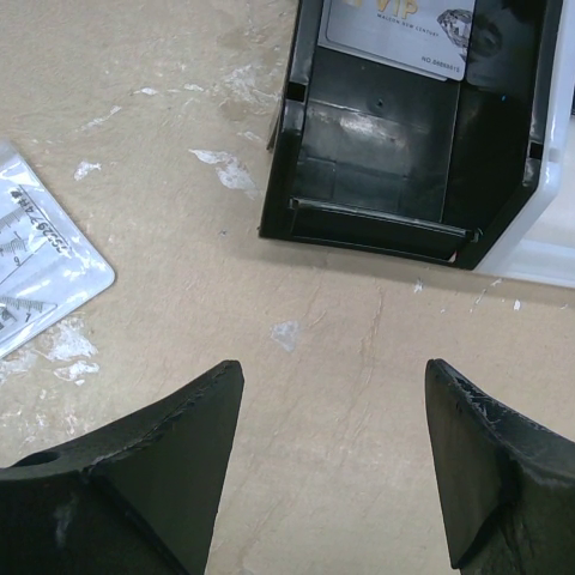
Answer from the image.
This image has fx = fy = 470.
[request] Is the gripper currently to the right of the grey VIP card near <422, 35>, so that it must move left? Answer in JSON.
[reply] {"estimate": false}
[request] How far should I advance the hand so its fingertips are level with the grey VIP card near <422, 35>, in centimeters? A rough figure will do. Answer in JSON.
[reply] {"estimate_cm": 22}
